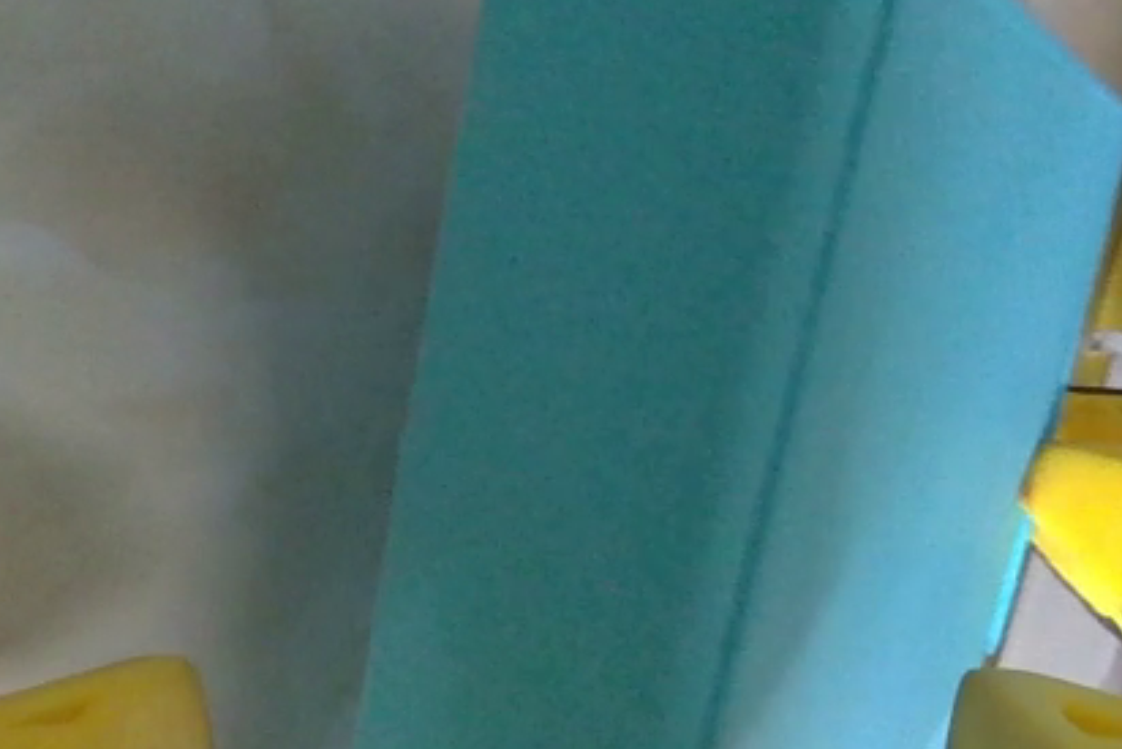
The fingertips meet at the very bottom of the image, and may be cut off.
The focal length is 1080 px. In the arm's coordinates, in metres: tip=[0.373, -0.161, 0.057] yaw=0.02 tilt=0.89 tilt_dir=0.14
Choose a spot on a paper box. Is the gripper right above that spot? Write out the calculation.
Paper box: pixel (725, 483)
Going straight down, the gripper lands at: (287, 551)
Offset right in the picture ~ -0.002 m
Offset up in the picture ~ 0.029 m
Picture right, in the arm's axes = (cos(yaw), sin(yaw)) = (cos(0.02), sin(0.02)) = (1.000, 0.020)
Picture up, in the arm's axes = (-sin(yaw), cos(yaw)) = (-0.020, 1.000)
Move = offset right * picture right + offset up * picture up = -0.002 * (1.000, 0.020) + 0.029 * (-0.020, 1.000) = (-0.003, 0.029) m
Target = tip + move = (0.373, -0.161) + (-0.003, 0.029) = (0.370, -0.132) m
Distance to move = sqrt((-0.003)**2 + 0.029**2) = 0.029 m
Lined up (within 0.02 m)? 0.029 >= 0.02, so no
